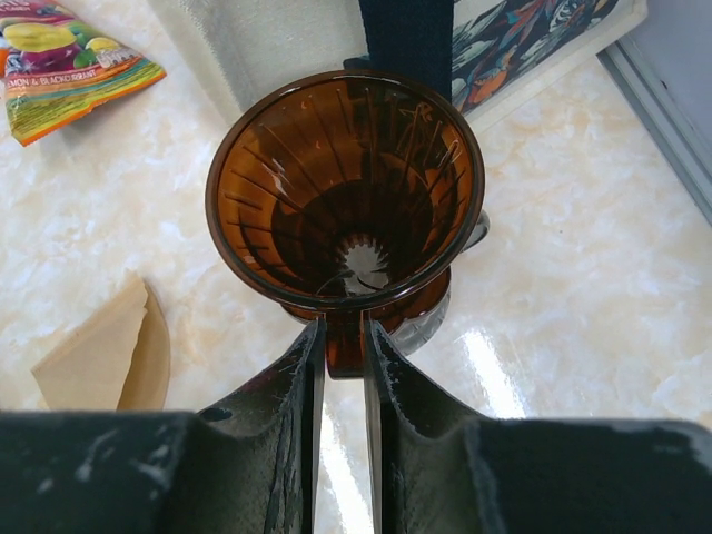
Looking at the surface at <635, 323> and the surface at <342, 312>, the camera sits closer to the surface at <342, 312>.
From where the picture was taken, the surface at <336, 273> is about 22.1 cm away.
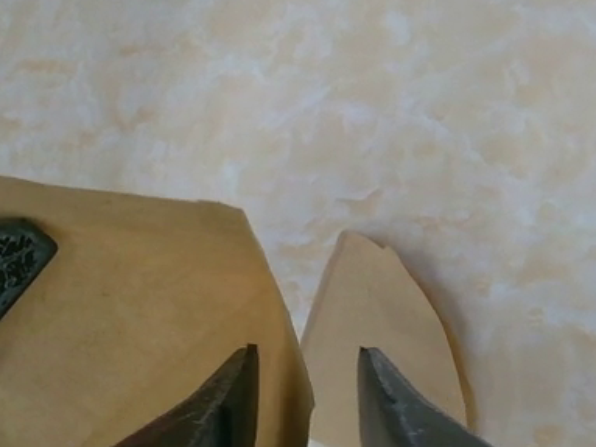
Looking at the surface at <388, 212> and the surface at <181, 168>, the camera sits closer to the surface at <388, 212>.
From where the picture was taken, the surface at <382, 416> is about 10.2 cm away.
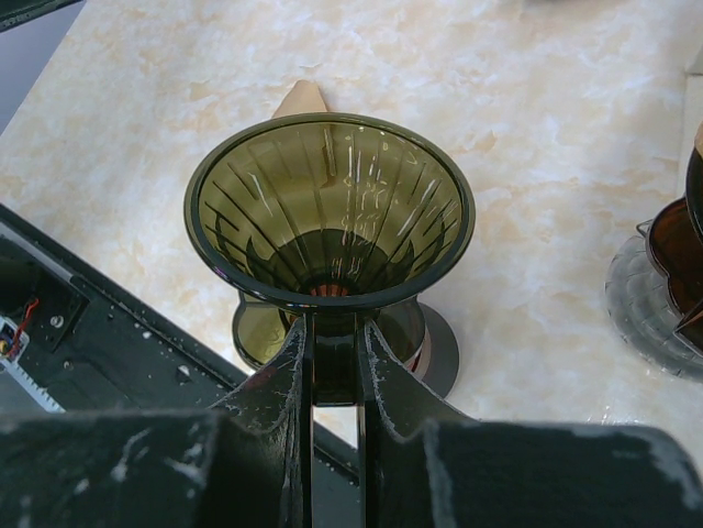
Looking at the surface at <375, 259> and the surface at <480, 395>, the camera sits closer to the surface at <375, 259>.
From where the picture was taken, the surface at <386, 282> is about 19.0 cm away.
